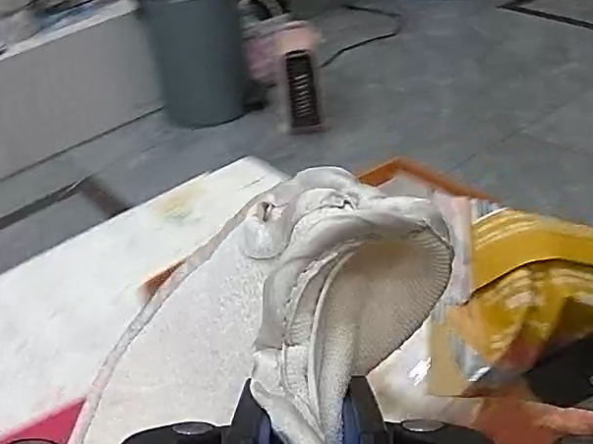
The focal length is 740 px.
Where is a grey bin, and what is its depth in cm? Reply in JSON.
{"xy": [190, 1], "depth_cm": 164.1}
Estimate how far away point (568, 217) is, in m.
1.32
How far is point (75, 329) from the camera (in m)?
0.56
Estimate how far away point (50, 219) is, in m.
1.54
